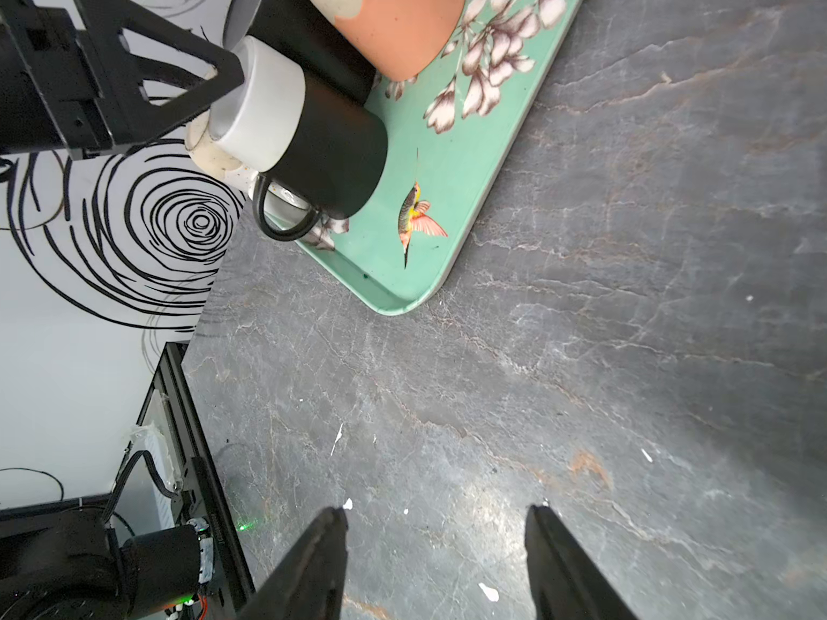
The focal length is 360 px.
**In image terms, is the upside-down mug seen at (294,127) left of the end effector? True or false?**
true

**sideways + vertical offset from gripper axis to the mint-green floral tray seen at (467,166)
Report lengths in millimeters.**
23 millimeters to the right and 65 millimeters up

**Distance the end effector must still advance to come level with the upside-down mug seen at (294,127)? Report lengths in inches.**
8.1 inches

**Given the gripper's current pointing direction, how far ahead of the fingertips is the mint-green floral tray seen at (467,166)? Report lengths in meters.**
0.189 meters

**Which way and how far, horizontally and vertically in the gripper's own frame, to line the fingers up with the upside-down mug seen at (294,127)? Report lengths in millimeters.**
90 millimeters to the left and 87 millimeters up

